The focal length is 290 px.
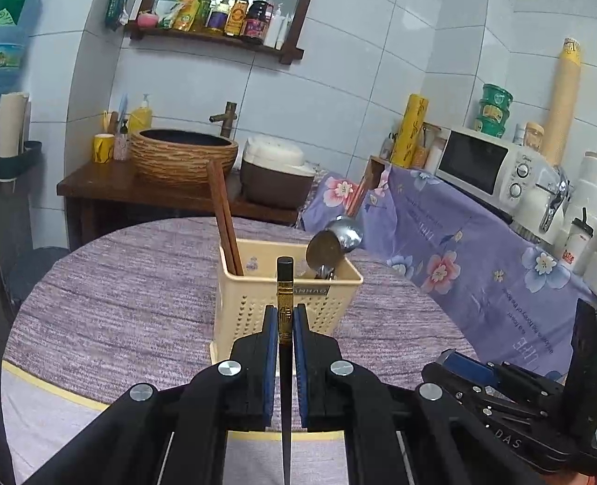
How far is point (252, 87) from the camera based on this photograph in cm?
109.2

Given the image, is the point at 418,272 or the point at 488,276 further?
the point at 418,272

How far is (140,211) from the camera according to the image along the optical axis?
3.499 feet

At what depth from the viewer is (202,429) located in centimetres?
5.3

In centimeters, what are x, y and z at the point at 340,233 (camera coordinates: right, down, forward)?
(4.8, -1.0, 32.3)

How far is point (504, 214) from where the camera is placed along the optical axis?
0.78m

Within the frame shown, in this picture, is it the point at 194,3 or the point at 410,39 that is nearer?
the point at 194,3

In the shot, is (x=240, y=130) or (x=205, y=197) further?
(x=240, y=130)

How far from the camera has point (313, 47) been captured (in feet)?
3.50

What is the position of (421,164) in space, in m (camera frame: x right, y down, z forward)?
(0.567, -0.354, 1.197)

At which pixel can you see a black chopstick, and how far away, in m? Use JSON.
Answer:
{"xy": [285, 300], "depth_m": 0.118}

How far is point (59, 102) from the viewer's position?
55.7 cm

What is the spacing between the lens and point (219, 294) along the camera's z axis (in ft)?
0.91

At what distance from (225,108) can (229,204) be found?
18.88 inches

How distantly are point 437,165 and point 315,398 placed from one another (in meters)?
1.24

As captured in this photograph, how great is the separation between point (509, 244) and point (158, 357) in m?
0.88

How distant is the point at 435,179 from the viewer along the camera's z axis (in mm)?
1017

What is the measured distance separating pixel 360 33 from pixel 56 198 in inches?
57.01
